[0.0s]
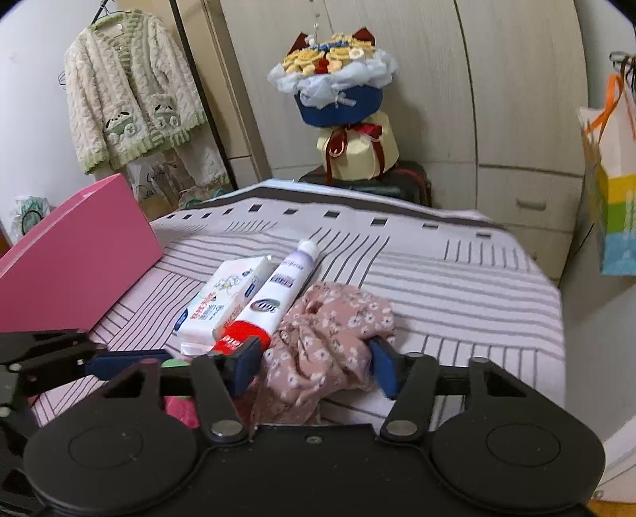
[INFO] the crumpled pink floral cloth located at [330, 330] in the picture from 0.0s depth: 14 centimetres
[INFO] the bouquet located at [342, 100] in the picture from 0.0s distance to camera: 54 centimetres
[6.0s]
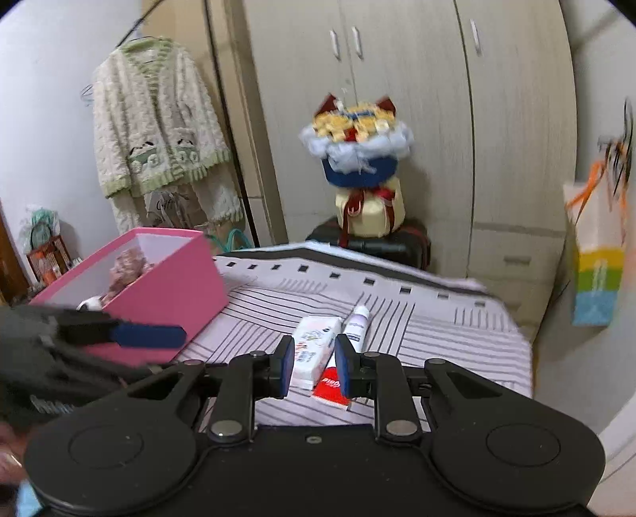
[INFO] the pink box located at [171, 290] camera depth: 32 centimetres
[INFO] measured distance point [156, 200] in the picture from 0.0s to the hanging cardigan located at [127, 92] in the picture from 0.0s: 73 centimetres
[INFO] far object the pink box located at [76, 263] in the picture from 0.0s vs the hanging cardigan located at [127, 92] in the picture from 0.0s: the hanging cardigan
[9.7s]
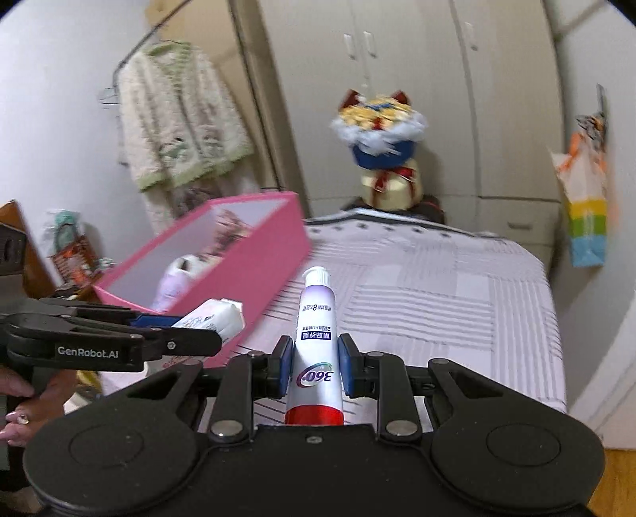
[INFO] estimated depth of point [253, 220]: 52 centimetres
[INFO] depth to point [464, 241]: 47 centimetres
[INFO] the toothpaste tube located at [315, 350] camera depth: 13 centimetres
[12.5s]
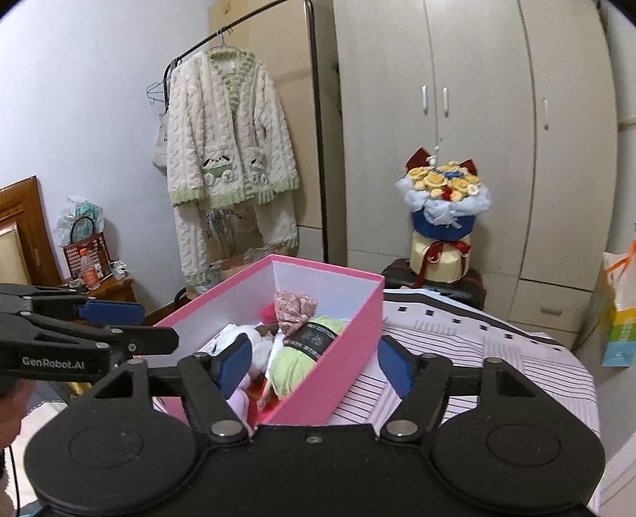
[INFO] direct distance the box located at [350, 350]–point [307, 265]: 18 centimetres
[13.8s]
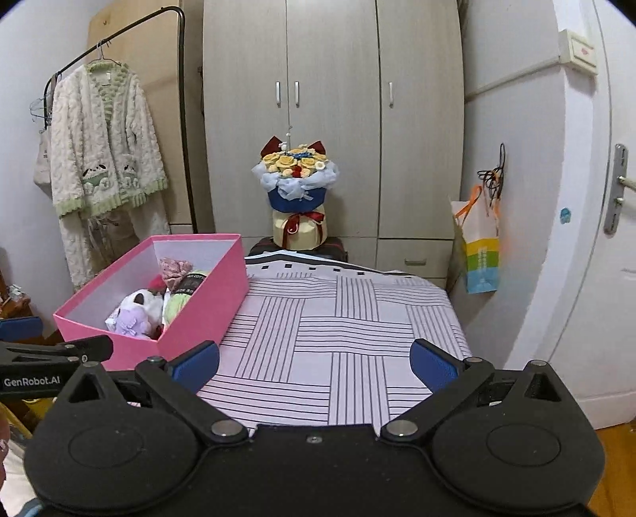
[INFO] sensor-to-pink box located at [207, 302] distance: 38 centimetres
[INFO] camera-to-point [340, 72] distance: 94 centimetres
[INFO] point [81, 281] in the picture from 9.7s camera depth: 104 centimetres
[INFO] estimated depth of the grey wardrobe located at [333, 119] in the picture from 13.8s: 103 centimetres
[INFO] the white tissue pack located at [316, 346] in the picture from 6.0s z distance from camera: 28 centimetres
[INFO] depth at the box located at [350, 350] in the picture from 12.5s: 33 centimetres
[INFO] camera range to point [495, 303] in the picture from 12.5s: 100 centimetres
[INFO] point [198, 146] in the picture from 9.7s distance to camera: 110 centimetres
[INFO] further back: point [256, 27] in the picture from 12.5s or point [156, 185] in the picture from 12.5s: point [156, 185] in the picture from 12.5s
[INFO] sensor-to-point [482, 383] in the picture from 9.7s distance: 7 centimetres
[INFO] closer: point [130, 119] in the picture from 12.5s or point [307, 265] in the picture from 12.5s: point [307, 265] in the picture from 12.5s
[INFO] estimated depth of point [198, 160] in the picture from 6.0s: 112 centimetres
